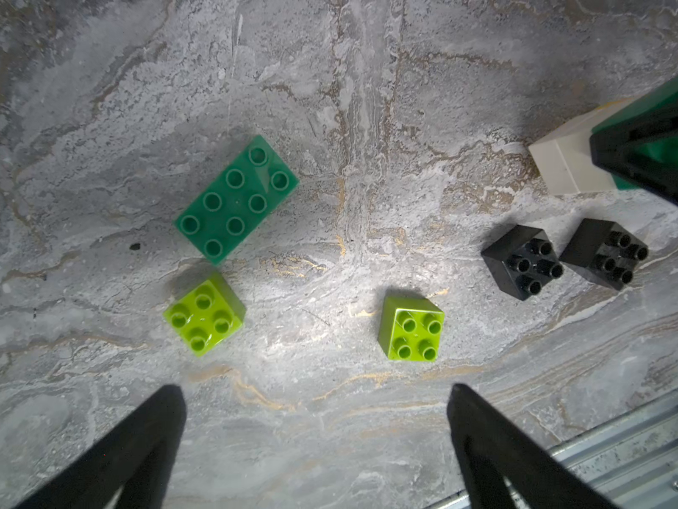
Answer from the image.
Query: Does the camera see the surface at (226,370) at a greater distance than the surface at (83,127)?
Result: yes
Query: Does the camera see the surface at (596,329) at a greater distance than the surface at (518,241)?
Result: yes
Query: Does the camera see the surface at (185,126) at a greater distance than the surface at (656,432)?
Result: no
Query: How much is the distance from the surface at (226,370) to the surface at (83,127) (mm)?
Result: 154
